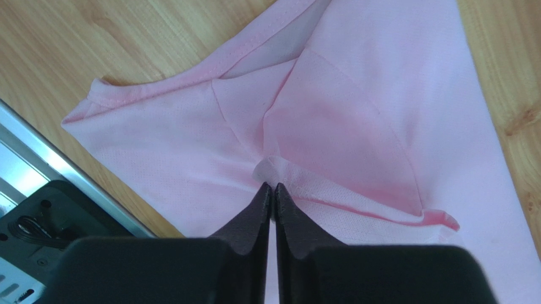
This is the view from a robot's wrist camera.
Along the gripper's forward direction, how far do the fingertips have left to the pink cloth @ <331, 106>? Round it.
0.06 meters
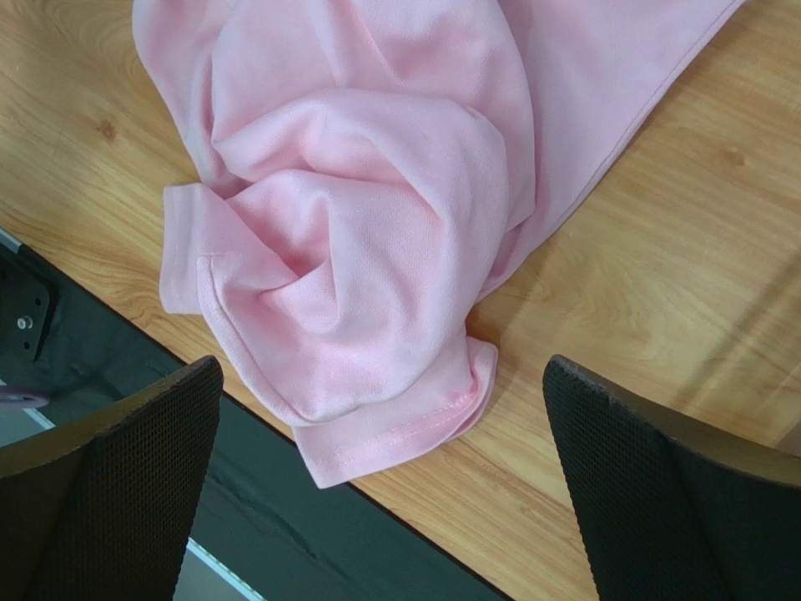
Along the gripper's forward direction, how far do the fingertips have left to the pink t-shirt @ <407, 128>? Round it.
0.12 meters
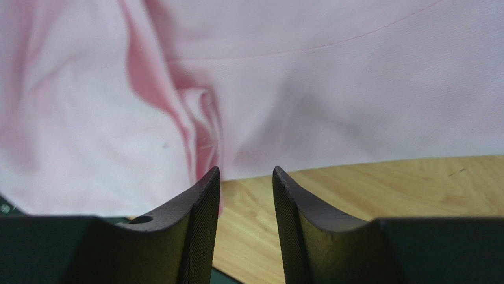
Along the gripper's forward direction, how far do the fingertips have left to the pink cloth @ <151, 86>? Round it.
0.05 meters
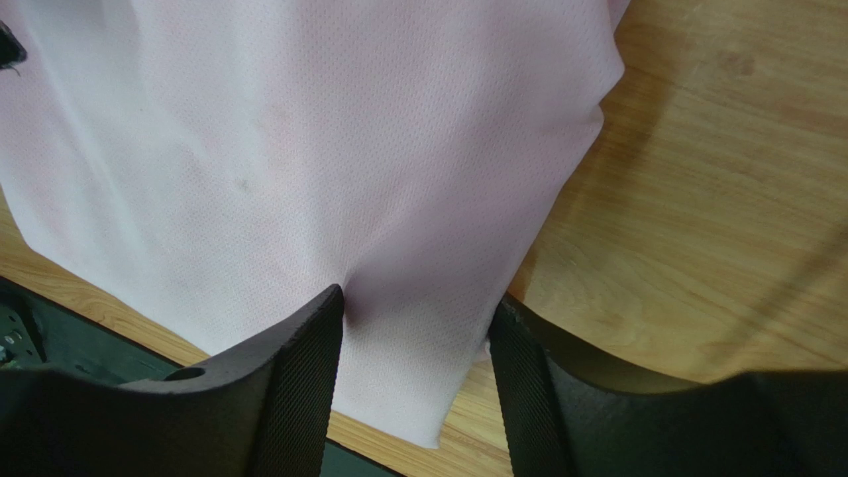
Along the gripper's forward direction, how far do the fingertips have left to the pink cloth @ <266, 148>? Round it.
0.04 meters
